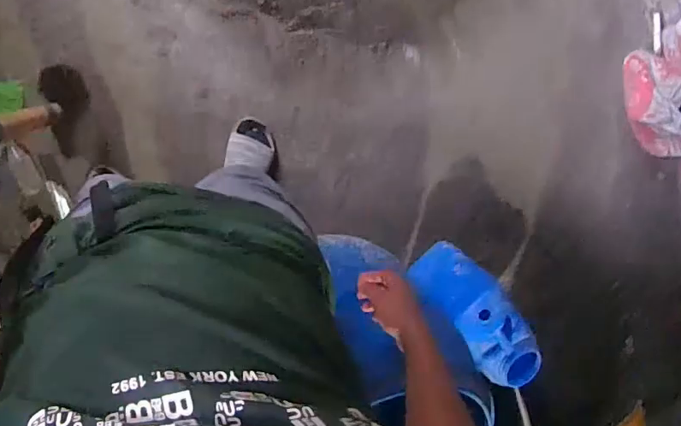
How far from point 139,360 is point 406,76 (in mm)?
1219

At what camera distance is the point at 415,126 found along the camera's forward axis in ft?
4.83

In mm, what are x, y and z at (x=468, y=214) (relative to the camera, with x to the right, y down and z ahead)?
(401, 14, 1603)

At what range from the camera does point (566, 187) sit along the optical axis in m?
1.61

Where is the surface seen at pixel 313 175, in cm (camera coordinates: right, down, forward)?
(-7.7, -10.4, 145.8)

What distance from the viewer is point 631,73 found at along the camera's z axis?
5.077 ft

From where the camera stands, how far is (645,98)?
5.021 ft

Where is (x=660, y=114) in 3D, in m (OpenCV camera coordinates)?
(1.076, -0.242, 1.465)

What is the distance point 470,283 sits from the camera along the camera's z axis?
4.383 ft

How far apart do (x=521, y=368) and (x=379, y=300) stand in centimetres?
76.4

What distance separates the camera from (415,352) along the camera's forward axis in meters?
0.61

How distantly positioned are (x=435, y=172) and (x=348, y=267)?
0.57 metres

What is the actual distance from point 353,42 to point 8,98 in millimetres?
965

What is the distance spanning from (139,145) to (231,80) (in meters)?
0.31

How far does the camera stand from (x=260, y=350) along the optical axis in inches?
14.06

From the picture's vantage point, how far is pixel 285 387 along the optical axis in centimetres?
32.6

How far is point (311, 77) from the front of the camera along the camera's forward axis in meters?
1.35
